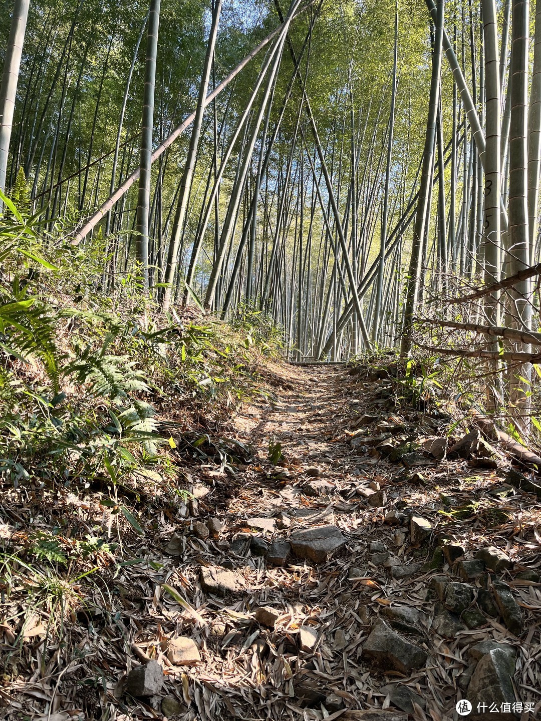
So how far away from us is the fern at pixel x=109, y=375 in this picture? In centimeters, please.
around 214.0 centimeters
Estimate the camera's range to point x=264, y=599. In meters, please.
around 1.891 meters
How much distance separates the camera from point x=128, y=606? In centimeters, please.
around 170.3 centimeters
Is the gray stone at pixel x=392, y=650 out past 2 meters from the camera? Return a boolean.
false
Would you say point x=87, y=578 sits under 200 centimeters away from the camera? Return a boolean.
true
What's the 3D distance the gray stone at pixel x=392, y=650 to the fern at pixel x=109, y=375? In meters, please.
around 1.481 meters
